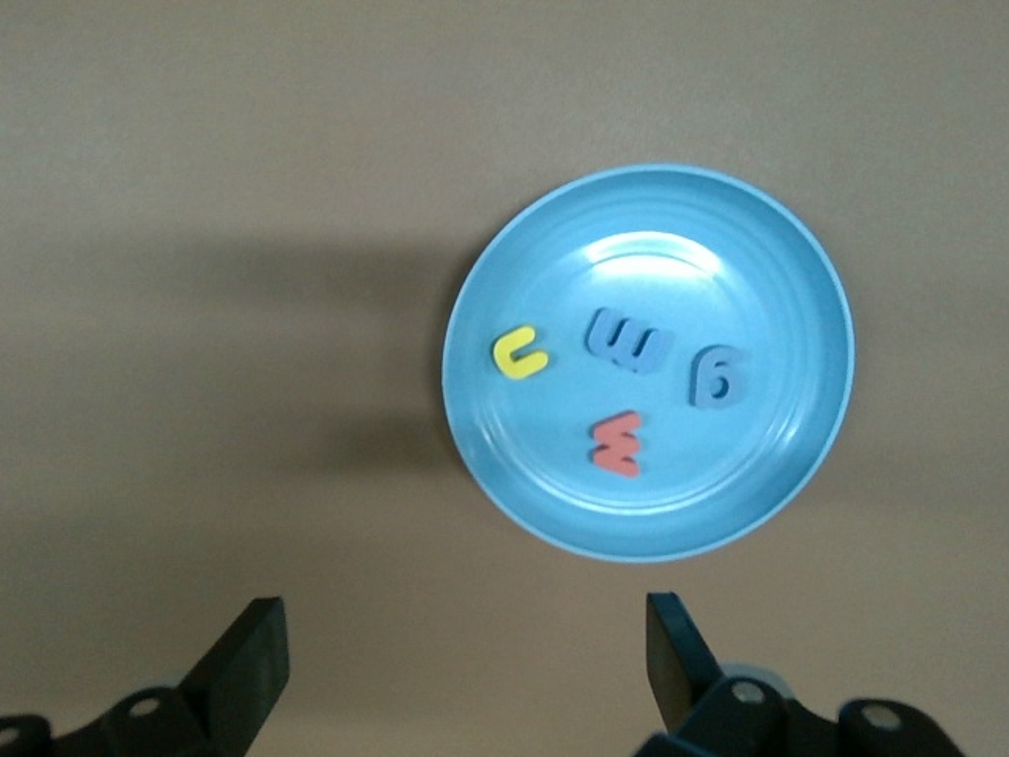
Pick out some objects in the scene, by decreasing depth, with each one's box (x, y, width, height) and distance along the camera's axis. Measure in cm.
1. red foam letter: [591, 412, 51, 66], 31.6 cm
2. blue foam number: [691, 345, 55, 63], 31.1 cm
3. blue plate: [443, 164, 411, 397], 30.6 cm
4. yellow foam letter: [493, 325, 56, 55], 30.6 cm

